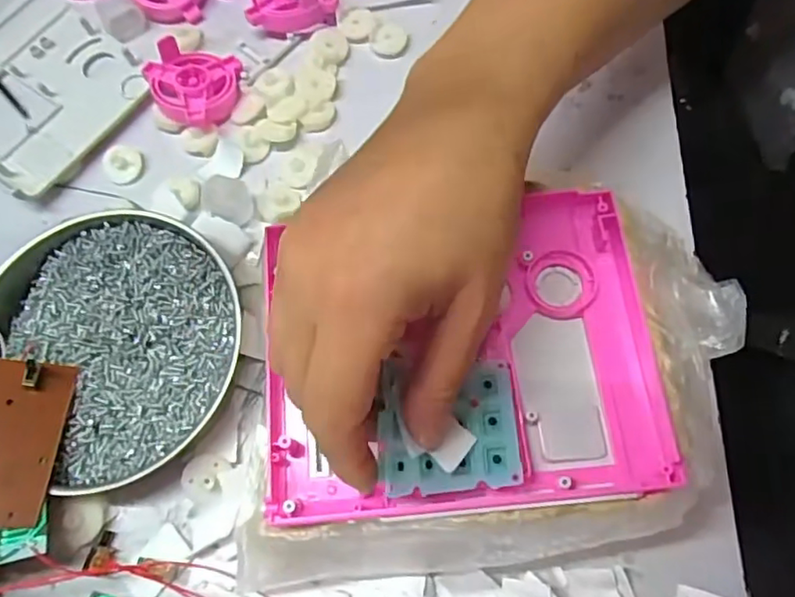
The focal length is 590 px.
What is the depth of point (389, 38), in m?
0.360
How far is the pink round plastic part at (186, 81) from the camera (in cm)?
34.4
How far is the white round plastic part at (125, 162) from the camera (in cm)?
34.1
